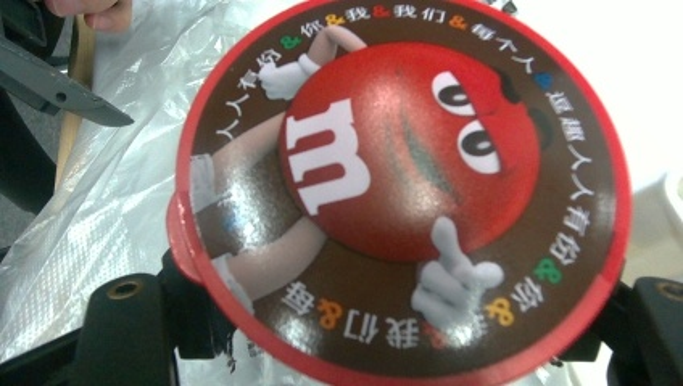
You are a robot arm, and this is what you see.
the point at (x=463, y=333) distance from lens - 61 millimeters.
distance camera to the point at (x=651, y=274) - 110 millimeters.
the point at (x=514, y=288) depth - 62 millimeters.
